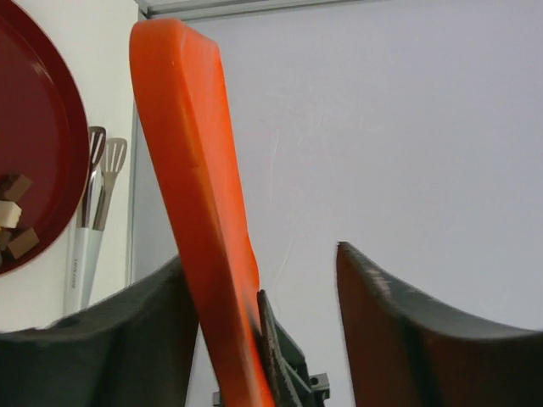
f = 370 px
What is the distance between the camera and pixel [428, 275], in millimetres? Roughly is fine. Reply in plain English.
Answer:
Estimated at 607 millimetres.
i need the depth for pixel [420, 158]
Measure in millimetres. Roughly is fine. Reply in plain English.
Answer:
About 623 millimetres from the camera.
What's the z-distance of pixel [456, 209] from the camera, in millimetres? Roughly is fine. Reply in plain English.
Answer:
605 millimetres, roughly.
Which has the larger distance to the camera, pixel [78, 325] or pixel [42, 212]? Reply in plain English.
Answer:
Pixel [42, 212] is the farther one.
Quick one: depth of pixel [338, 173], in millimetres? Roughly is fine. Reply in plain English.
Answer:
I'd say 653 millimetres.
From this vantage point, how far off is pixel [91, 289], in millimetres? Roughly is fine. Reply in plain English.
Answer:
It's roughly 520 millimetres from the lens.
